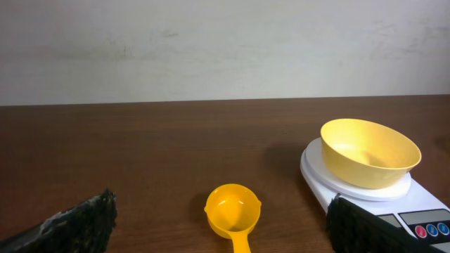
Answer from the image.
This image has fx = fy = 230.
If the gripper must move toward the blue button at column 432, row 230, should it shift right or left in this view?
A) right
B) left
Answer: A)
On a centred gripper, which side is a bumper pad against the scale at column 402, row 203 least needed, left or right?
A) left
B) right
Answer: A)
